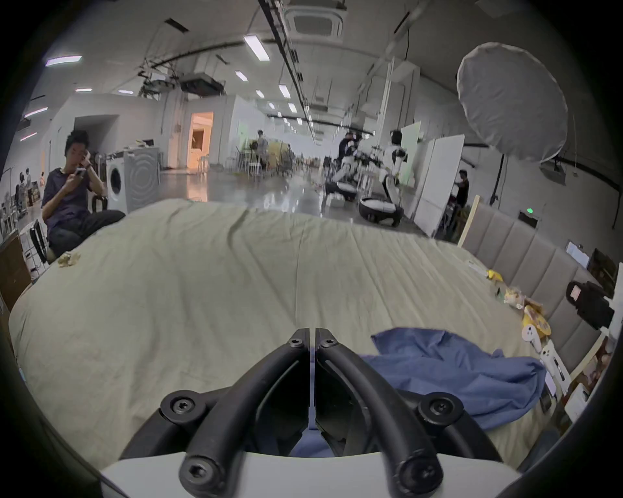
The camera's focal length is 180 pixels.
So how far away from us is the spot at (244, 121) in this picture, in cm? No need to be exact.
About 564 cm from the camera.
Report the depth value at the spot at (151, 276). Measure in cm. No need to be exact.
About 33 cm.
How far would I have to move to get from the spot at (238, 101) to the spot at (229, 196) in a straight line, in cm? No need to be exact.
Roughly 484 cm in a straight line.
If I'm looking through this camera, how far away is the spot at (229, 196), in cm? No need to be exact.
Depth: 308 cm.
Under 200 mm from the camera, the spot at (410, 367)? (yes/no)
no
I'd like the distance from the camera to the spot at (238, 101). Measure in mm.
It's about 4890 mm away.
